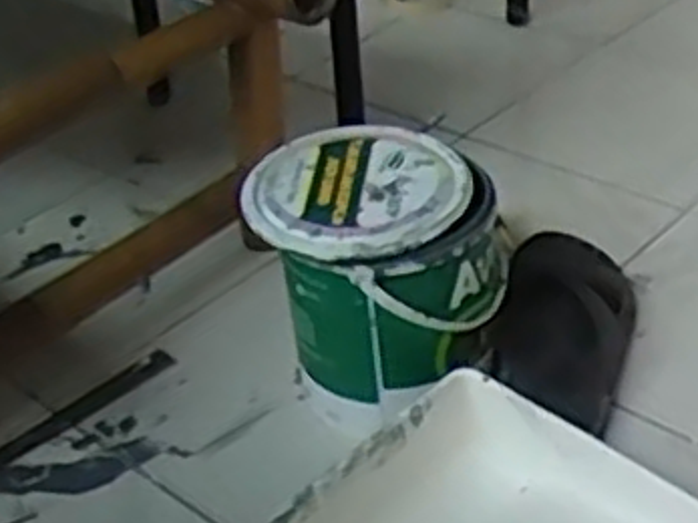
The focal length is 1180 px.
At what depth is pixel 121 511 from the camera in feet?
3.19

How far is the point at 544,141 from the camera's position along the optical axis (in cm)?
142.4

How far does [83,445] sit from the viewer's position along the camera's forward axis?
104.9 cm

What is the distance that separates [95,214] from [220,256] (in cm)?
23.5

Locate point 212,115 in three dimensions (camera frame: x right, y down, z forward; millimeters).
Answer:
(-177, -188, 1531)

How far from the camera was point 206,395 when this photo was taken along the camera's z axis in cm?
108.2

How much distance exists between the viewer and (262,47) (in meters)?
1.20

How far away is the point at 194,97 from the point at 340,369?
2.043 feet

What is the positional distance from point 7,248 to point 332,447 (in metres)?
0.52

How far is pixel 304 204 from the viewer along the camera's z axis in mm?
927

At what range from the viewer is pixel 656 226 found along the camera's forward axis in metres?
1.24

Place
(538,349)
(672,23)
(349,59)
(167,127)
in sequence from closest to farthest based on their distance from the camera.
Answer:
(538,349) → (349,59) → (167,127) → (672,23)

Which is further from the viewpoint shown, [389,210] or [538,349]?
[538,349]

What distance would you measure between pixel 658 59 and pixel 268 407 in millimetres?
799

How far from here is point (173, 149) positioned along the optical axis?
1.50 meters

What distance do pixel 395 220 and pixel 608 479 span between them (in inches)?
10.06

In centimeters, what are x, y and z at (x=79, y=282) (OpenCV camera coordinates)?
(-24.9, 2.0, 109.9)

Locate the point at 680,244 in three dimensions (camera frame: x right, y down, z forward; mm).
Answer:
(341, -18, 1208)

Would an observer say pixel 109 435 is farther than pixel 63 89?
Yes

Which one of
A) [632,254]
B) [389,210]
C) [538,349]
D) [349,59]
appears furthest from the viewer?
[349,59]

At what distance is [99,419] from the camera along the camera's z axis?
3.500 ft

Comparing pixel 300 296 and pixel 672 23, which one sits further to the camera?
pixel 672 23

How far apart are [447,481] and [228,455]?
0.20 meters
